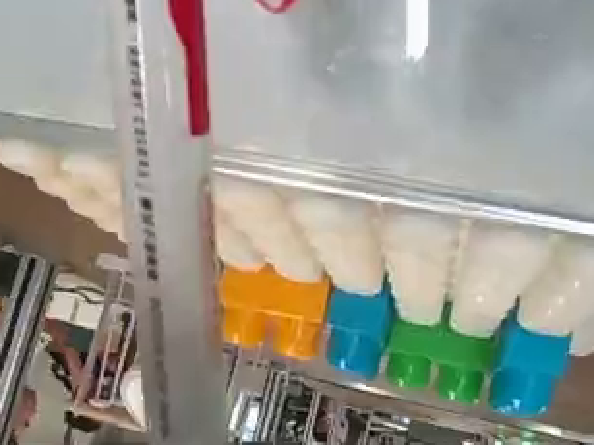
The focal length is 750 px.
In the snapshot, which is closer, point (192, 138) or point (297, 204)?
point (192, 138)

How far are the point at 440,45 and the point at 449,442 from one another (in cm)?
417.4

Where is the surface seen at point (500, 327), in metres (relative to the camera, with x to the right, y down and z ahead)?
(0.111, 0.058, 0.420)

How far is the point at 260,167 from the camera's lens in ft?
0.842

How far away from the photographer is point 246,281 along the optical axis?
0.421 m

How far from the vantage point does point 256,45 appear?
18.1 cm

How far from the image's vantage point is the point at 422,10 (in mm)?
152

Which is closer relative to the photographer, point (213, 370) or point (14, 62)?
point (213, 370)

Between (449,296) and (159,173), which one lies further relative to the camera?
(449,296)

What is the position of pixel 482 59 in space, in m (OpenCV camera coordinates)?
(0.040, -0.035, 0.164)

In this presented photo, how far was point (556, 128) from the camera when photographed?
187 millimetres

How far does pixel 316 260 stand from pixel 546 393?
0.139 meters

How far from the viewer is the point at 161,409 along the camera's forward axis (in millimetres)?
115

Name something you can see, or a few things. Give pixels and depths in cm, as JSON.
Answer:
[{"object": "pale barrel", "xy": [155, 213], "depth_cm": 10.3}]

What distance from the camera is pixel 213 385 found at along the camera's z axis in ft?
0.380

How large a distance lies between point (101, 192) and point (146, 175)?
22.7 cm

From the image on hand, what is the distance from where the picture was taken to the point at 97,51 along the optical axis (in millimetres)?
203

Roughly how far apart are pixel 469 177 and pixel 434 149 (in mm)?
19
